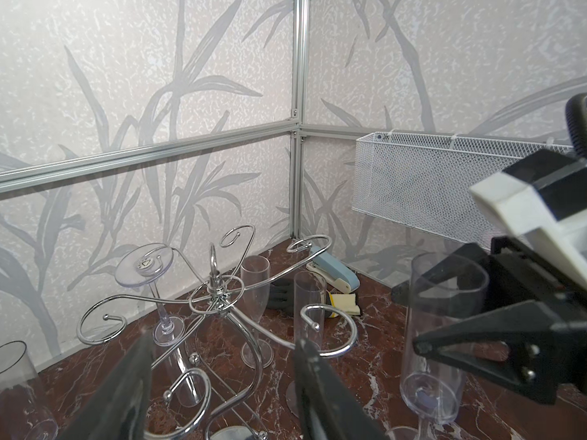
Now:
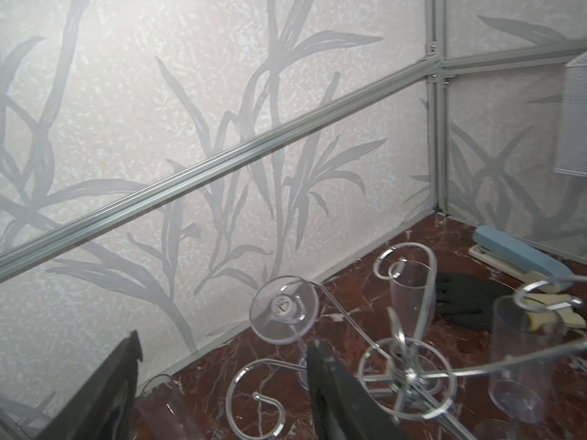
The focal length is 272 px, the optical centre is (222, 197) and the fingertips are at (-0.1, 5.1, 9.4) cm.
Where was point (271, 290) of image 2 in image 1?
[139, 254]
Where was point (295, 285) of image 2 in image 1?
[159, 248]
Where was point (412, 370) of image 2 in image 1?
[220, 289]
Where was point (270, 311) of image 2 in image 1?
[134, 267]
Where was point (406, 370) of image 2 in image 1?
[217, 289]
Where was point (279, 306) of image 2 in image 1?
[142, 263]
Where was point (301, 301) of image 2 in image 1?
[162, 259]
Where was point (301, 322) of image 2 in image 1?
[157, 273]
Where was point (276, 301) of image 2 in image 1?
[140, 260]
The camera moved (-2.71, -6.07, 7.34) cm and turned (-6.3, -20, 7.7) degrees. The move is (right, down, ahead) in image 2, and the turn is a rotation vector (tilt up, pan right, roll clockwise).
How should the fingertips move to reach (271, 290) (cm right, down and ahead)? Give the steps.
In image 1: (139, 254)
Lens distortion: small
With the camera's turn undone = (139, 254) rotated by (6.3, 20, -7.7) degrees = (243, 225)
Disparity in y = 225 − 290 = -65 px
Pixels from centre = 225 − 197 = 28 px
Depth = (focal length × move down − pixels from centre × move ahead) ÷ disparity = (272 × (-6.07) − 28 × 7.34) ÷ (-65) = (-1651.04 − 205.52) ÷ (-65) = -1856.56 ÷ (-65) = 28.6 cm
Right of the camera ≈ 5.1 cm
Down from the camera ≈ 9.1 cm
From the fingertips = (right, down, depth) − fingertips = (5.1, 9.1, 28.6) − (-0.1, 5.1, 9.4) = (5.2, 4.0, 19.2) cm
Between the fingers? no
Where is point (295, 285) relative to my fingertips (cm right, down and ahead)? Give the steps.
In image 1: (159, 248)
Lens distortion: small
With the camera's turn undone = (159, 248) rotated by (6.3, 20, -7.7) degrees = (260, 218)
Disparity in y = 218 − 285 = -67 px
Pixels from centre = 218 − 197 = 21 px
Depth = (focal length × move down − pixels from centre × move ahead) ÷ disparity = (272 × (-6.07) − 21 × 7.34) ÷ (-67) = (-1651.04 − 154.14) ÷ (-67) = -1805.18 ÷ (-67) = 26.9 cm
Right of the camera ≈ 7.3 cm
Down from the camera ≈ 8.1 cm
From the fingertips = (right, down, depth) − fingertips = (7.3, 8.1, 26.9) − (-0.1, 5.1, 9.4) = (7.4, 3.0, 17.5) cm
Between the fingers? no
